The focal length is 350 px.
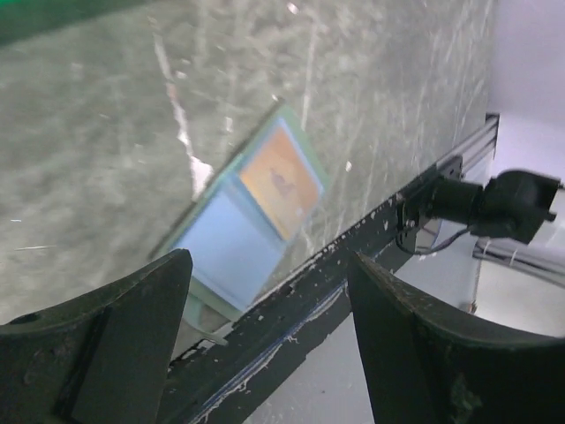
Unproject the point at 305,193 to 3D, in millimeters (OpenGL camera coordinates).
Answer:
(21, 19, -313)

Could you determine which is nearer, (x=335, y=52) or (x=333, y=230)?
(x=335, y=52)

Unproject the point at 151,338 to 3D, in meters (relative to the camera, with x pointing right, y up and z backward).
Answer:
(-0.040, -0.038, -0.106)

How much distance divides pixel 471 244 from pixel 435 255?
20.8 centimetres

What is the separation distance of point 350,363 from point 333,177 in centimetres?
27.5

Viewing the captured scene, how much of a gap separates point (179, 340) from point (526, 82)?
714 millimetres

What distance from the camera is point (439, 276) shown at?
65.6 cm

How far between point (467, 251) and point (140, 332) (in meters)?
0.796

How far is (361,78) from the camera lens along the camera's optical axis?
0.344m

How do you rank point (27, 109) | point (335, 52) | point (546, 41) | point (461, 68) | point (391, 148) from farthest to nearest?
point (546, 41) → point (461, 68) → point (391, 148) → point (335, 52) → point (27, 109)

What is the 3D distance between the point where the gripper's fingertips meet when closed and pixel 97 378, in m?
0.087

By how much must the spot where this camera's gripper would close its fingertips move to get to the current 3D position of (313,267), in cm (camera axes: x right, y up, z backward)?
(3.3, -3.7, -21.4)

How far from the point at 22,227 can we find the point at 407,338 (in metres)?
0.190

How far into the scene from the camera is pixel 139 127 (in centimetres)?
20.5

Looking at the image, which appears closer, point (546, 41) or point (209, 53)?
point (209, 53)

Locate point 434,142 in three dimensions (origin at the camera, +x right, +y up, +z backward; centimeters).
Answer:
(22.4, 10.5, -50.2)

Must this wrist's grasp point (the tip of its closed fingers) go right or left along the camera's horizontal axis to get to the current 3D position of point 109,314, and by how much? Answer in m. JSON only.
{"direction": "left", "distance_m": 0.041}

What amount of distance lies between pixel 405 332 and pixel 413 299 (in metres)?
0.011

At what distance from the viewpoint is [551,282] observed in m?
0.691

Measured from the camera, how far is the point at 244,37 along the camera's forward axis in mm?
240

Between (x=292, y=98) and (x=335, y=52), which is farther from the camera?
(x=335, y=52)

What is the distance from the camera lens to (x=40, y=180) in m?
0.177

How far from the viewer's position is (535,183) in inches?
16.72

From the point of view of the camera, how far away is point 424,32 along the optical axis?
1.339 feet

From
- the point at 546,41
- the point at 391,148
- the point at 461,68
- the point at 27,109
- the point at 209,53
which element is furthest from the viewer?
the point at 546,41

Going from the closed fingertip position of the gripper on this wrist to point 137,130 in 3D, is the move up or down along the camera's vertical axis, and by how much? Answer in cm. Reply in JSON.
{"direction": "up", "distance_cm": 6.9}

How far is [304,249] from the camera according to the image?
34.6cm
